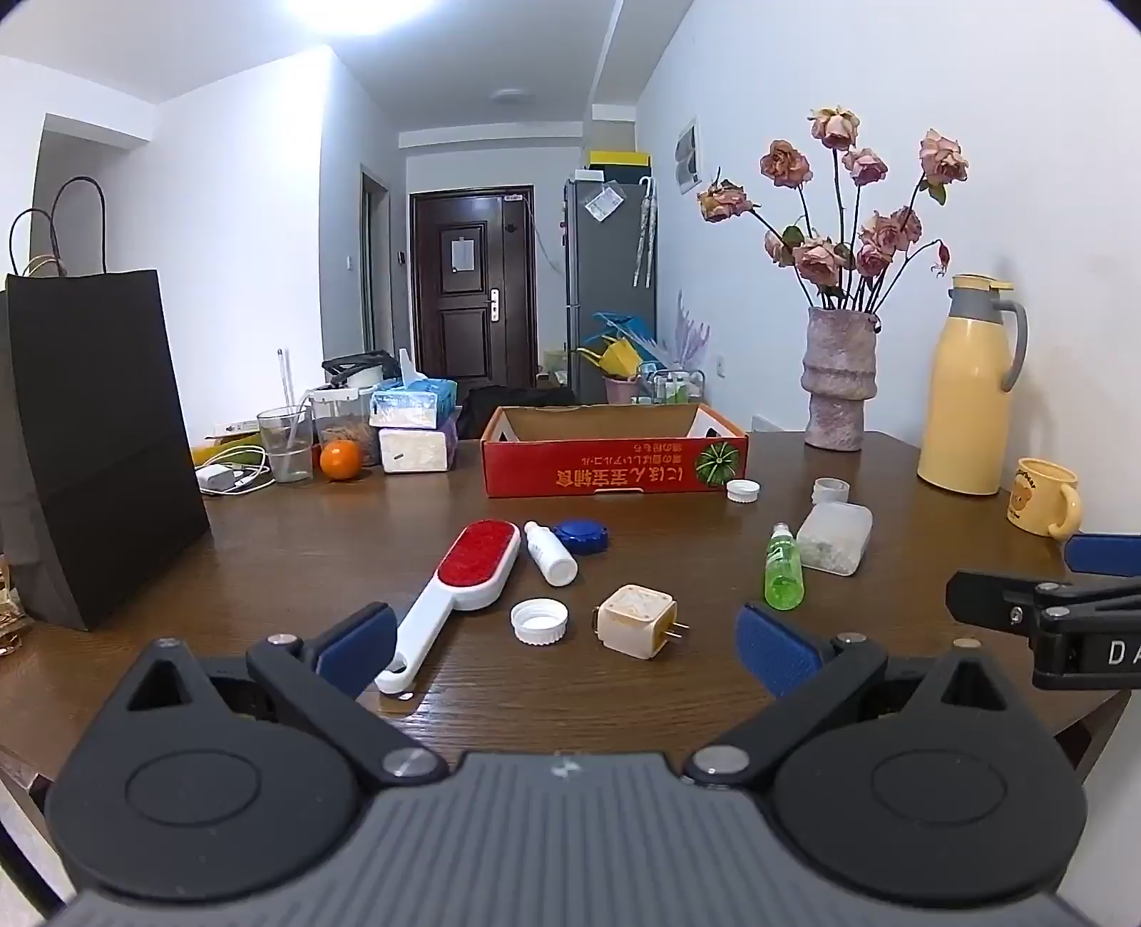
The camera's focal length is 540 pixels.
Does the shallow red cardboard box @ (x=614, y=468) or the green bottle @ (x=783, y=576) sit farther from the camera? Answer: shallow red cardboard box
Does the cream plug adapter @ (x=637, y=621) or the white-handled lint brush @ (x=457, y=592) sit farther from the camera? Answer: white-handled lint brush
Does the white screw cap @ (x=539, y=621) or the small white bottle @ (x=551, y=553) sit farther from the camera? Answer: small white bottle
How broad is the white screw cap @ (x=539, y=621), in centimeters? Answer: 4.2
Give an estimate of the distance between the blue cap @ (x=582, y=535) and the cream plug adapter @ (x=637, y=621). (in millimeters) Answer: 170
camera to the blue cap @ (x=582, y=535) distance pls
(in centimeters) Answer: 50.5
